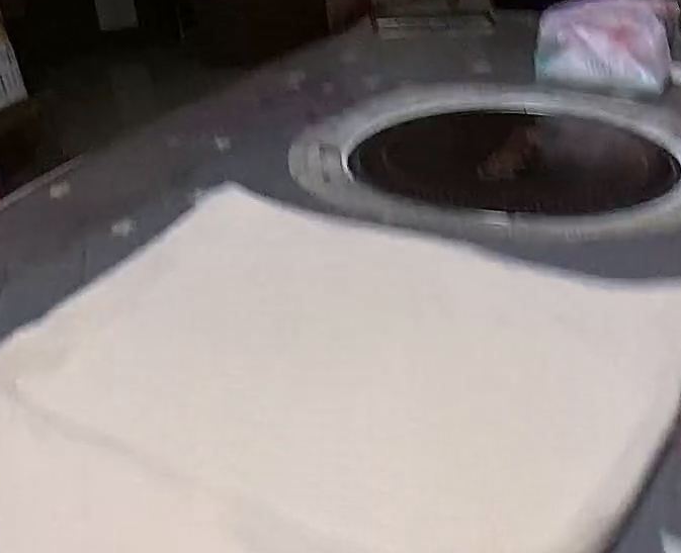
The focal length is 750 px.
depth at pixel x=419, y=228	42.3 centimeters
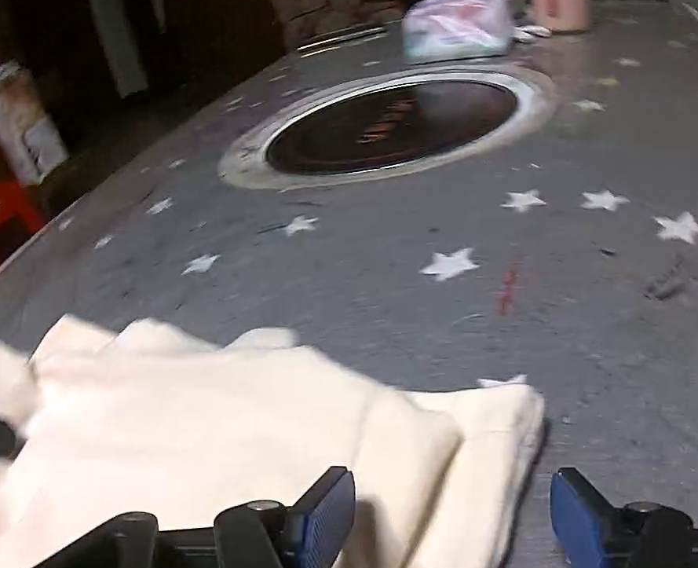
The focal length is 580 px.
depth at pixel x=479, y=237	30.6 centimeters
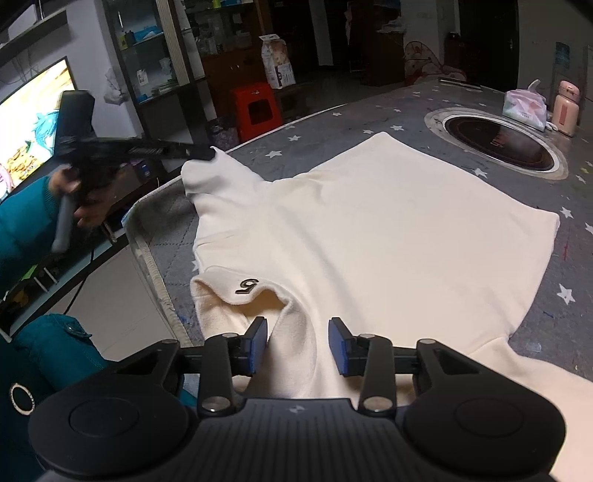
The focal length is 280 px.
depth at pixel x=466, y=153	34.3 centimeters
